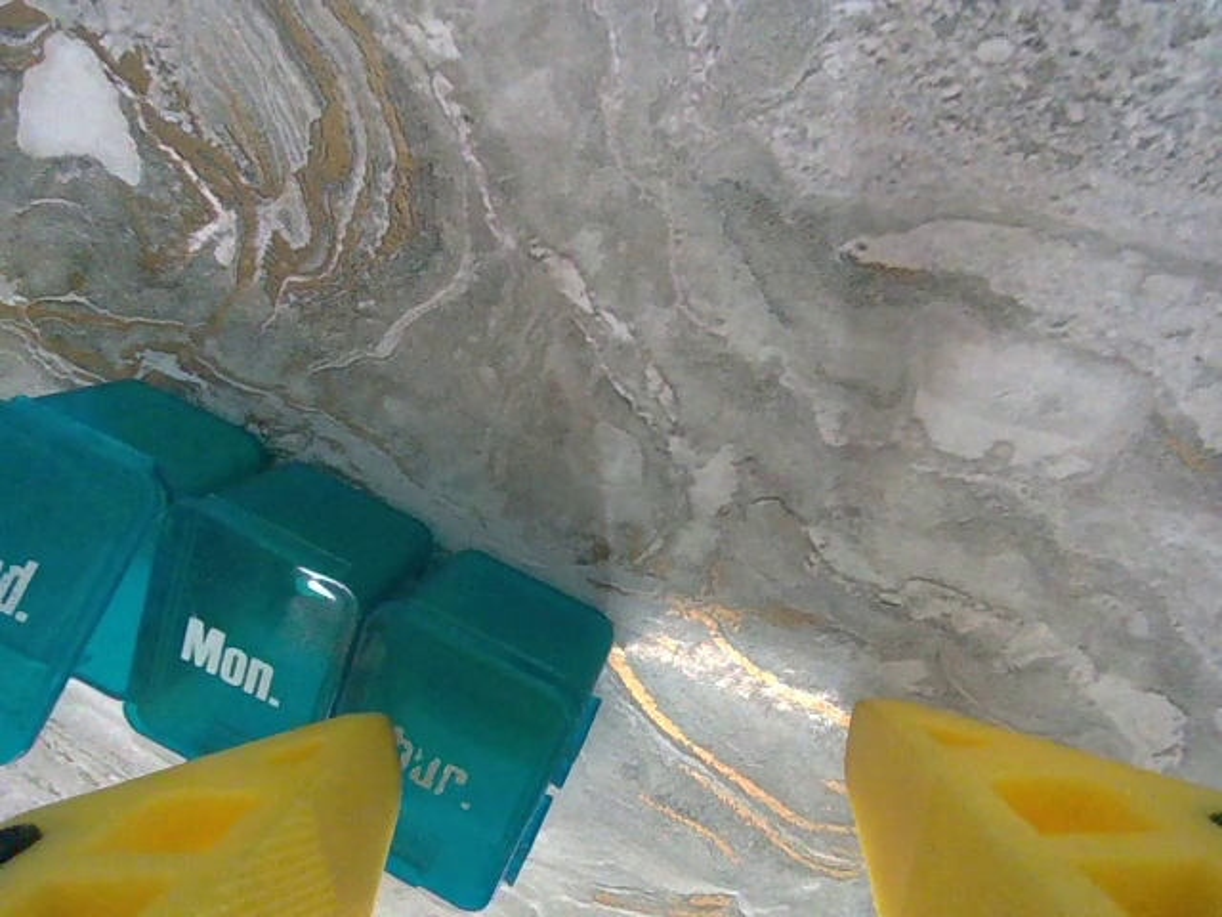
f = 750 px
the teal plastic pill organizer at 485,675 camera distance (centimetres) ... 9
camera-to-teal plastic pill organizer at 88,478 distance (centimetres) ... 9
